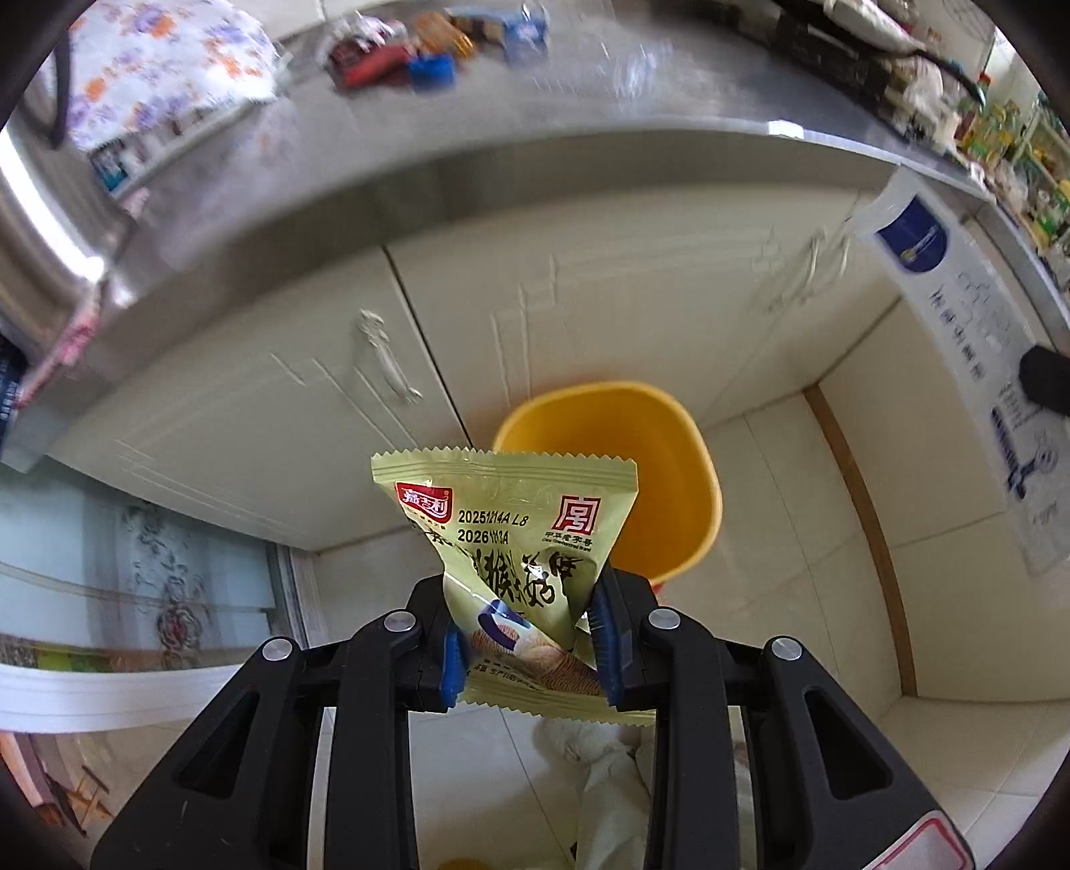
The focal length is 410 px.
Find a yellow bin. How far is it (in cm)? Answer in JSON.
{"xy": [641, 442], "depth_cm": 48.9}
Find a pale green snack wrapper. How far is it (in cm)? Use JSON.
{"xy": [508, 529], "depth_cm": 9.9}
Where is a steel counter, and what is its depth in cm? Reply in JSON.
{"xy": [468, 175], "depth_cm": 16.9}
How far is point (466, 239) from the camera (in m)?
0.229
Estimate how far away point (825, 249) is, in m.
0.325
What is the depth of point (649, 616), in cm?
7.5
